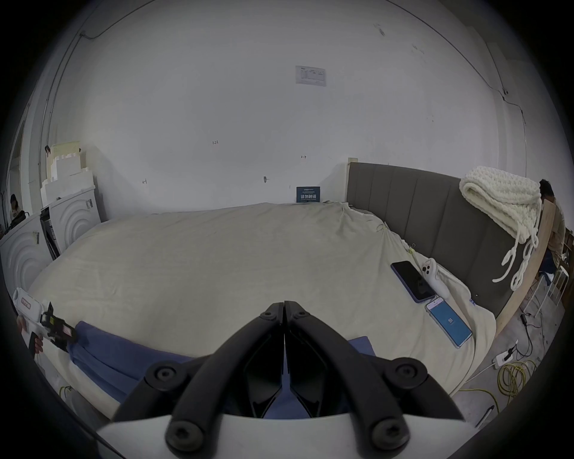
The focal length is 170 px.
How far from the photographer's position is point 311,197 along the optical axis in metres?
1.226

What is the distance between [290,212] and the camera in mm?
946

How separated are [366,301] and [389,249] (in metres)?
0.263

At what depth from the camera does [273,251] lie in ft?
1.869

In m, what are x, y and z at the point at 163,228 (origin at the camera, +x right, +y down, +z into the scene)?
(-0.664, -0.007, 0.753)

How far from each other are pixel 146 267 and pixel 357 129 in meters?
1.474

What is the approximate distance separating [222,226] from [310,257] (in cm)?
47.1

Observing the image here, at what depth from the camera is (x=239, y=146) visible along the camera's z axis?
1027 mm

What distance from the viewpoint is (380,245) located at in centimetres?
55.4

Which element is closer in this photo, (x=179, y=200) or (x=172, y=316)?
(x=172, y=316)

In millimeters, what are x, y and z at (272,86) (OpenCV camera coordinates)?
(-99, -976, 882)

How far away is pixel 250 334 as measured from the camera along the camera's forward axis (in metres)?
0.067

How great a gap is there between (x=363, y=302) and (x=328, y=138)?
1.095m

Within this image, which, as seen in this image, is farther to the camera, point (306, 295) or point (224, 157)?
point (224, 157)

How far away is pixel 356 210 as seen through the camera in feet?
2.991

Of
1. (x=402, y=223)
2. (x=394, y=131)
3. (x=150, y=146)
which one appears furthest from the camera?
(x=394, y=131)

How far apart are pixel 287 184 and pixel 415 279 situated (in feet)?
3.218

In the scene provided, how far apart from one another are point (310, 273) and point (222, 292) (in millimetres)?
239

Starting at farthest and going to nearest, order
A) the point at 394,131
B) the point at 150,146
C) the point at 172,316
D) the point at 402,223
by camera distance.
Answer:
the point at 394,131, the point at 150,146, the point at 402,223, the point at 172,316

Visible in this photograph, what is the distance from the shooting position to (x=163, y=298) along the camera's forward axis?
13.40 inches

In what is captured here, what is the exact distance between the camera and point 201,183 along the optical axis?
3.548ft

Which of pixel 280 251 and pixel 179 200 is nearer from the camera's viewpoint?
pixel 280 251

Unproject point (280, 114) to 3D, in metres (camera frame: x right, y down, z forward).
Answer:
(-0.048, -0.779, 0.972)
